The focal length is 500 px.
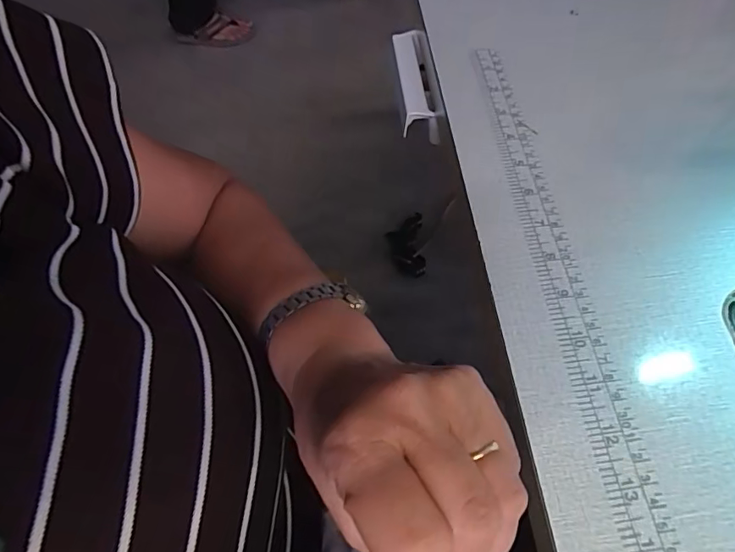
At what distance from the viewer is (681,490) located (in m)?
0.218

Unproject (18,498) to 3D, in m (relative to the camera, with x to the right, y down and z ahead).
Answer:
(-0.104, 0.067, 0.164)

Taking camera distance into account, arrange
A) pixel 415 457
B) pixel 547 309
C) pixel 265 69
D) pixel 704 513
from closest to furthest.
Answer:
1. pixel 415 457
2. pixel 704 513
3. pixel 547 309
4. pixel 265 69

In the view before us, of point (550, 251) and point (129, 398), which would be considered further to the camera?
point (550, 251)

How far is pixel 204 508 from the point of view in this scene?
208 mm

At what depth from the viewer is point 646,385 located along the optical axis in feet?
0.801

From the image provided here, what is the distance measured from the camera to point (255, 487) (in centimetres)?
22.0

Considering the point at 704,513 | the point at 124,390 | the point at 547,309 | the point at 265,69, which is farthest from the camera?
the point at 265,69

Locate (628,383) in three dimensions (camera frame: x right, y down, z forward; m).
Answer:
(0.136, 0.056, 0.246)

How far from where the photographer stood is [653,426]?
0.768ft

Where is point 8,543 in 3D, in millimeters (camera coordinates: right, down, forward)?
(-104, 78, 160)

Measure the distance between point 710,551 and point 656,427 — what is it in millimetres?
54

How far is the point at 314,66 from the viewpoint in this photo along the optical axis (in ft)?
5.647

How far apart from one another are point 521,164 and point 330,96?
1445mm

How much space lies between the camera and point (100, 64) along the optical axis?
0.826ft

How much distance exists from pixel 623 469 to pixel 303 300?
0.574 ft

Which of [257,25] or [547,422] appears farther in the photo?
[257,25]

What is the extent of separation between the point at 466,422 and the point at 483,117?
0.264 m

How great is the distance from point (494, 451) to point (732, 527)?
14.4 centimetres

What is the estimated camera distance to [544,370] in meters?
0.253

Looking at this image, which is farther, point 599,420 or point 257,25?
point 257,25

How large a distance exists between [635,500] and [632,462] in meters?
0.017

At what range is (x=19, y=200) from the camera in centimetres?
19.5
